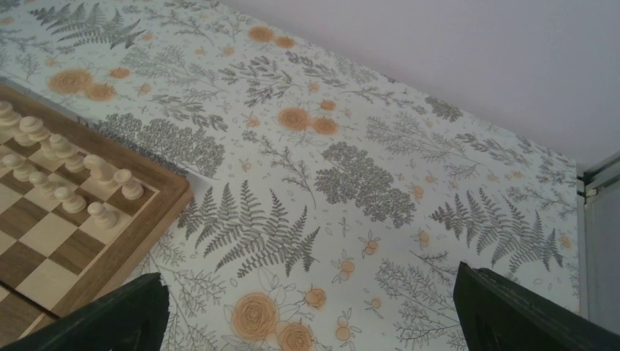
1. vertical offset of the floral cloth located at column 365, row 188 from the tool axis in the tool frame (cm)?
Shift 9.5cm down.
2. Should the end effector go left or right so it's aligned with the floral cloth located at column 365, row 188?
For the floral cloth located at column 365, row 188, it's right.
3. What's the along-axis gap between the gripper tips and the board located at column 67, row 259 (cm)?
About 12.3cm along the axis.
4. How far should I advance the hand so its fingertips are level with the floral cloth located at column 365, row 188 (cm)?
25.3cm forward.
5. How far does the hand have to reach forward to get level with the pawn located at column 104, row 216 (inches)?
About 5.8in along the axis.
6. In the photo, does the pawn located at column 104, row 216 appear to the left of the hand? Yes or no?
Yes.
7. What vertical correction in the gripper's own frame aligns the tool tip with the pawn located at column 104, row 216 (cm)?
It's 7.0cm down in the gripper's frame.
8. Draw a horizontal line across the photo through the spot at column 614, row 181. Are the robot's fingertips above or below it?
The robot's fingertips appear below the spot at column 614, row 181 in the photo.
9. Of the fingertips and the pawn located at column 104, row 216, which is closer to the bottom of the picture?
The fingertips are closer to the bottom edge than the pawn located at column 104, row 216.
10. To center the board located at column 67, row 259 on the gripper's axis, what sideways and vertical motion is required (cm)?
Shift 20.4cm left and 9.7cm down.
